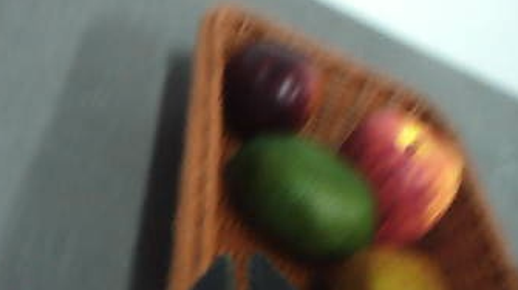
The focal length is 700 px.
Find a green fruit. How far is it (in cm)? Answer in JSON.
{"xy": [302, 196], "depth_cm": 34.7}
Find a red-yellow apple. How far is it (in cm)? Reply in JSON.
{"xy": [404, 173], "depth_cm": 38.4}
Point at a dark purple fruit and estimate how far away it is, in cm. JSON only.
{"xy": [269, 88], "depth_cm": 41.1}
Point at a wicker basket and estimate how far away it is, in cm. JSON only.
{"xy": [200, 199], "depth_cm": 29.0}
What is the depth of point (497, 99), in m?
0.80
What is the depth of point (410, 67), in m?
0.74
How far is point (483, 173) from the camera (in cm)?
61.8
